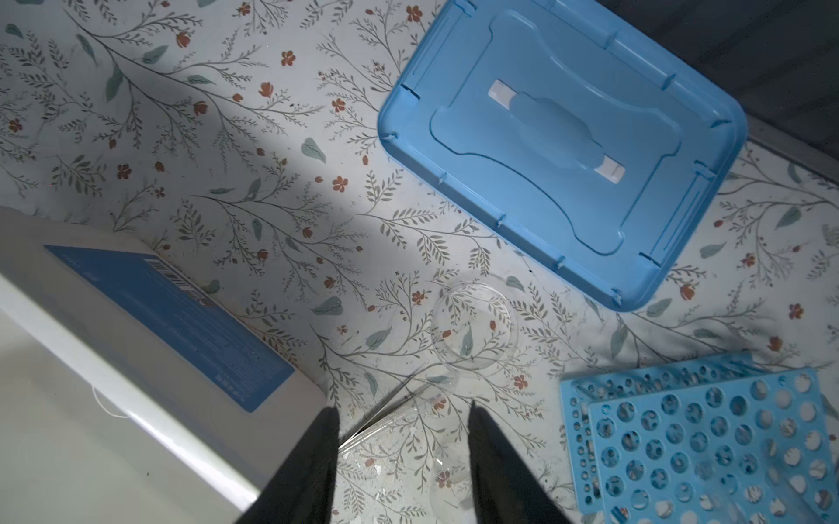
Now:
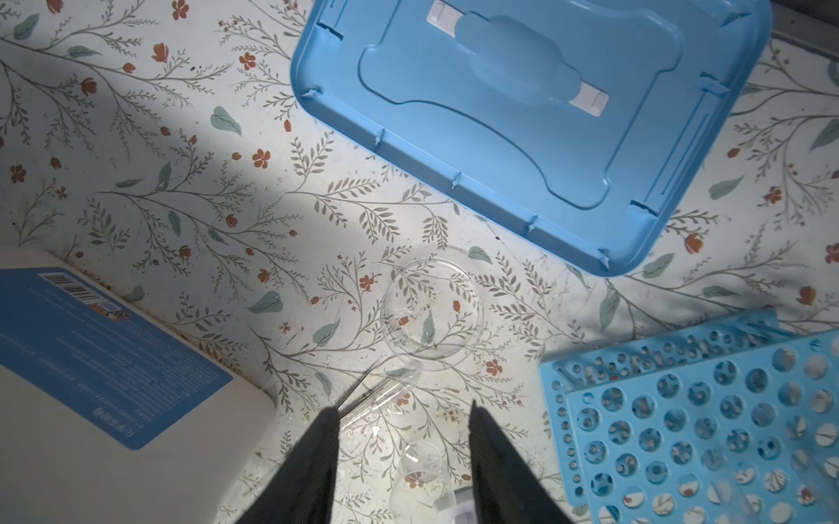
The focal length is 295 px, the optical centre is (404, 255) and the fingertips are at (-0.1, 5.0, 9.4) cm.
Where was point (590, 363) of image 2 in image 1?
[602, 384]
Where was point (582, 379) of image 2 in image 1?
[596, 397]
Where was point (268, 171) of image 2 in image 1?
[344, 195]
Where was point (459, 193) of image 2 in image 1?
[503, 231]
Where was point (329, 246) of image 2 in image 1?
[389, 263]
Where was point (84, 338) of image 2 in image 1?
[191, 318]
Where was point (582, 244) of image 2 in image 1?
[599, 283]
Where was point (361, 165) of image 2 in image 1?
[423, 199]
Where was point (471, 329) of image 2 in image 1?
[503, 346]
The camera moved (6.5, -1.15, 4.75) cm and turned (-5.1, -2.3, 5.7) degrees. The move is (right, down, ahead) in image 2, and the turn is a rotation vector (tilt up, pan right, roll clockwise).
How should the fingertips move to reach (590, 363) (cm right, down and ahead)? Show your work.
Same point in image 1: (602, 384)
Lens distortion: small
Corrected for the turn = (602, 384) rotated by (5.1, 2.3, -5.7) degrees = (624, 337)
Shift in x = 624 - 590 = 34 px
Pixels from centre = 624 - 404 = 220 px
Depth = (focal length * move right - pixels from centre * move ahead) / shift = (295 * 6.5 - 220 * 4.75) / 34 = (1917.5 - 1045) / 34 = 872.5 / 34 = 25.7 cm
Right of the camera ~ 16.3 cm
Down from the camera ~ 8.8 cm
From the fingertips = (right, down, depth) - fingertips = (16.3, 8.8, 25.7) - (-0.1, 5.0, 9.4) = (16.4, 3.8, 16.3) cm
Between the fingers? no
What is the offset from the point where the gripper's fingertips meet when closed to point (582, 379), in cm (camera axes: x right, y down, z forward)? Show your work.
Same point in image 1: (596, 397)
Lens distortion: small
Corrected for the turn = (596, 397) rotated by (5.1, 2.3, -5.7) degrees = (618, 350)
Shift in x = 618 - 582 = 36 px
Pixels from centre = 618 - 404 = 214 px
Depth = (focal length * move right - pixels from centre * move ahead) / shift = (295 * 6.5 - 214 * 4.75) / 36 = (1917.5 - 1016.5) / 36 = 901 / 36 = 25.0 cm
Right of the camera ~ 15.1 cm
Down from the camera ~ 9.9 cm
From the fingertips = (right, down, depth) - fingertips = (15.1, 9.9, 25.0) - (-0.1, 5.0, 9.4) = (15.2, 4.9, 15.6) cm
Between the fingers? no
